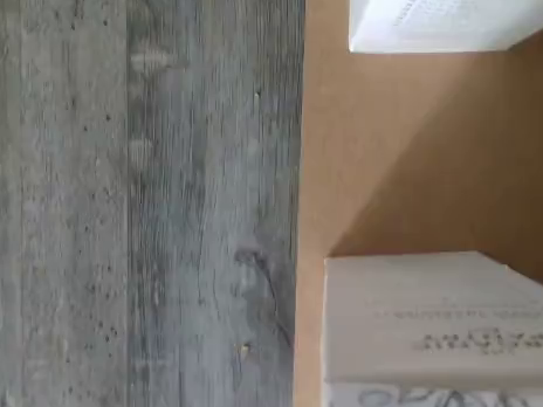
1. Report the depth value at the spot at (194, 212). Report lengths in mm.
approximately 377 millimetres
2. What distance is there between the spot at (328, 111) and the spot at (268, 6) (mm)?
approximately 97 millimetres
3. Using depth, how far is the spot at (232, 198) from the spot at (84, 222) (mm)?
approximately 79 millimetres
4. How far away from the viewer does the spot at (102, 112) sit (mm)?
approximately 374 millimetres
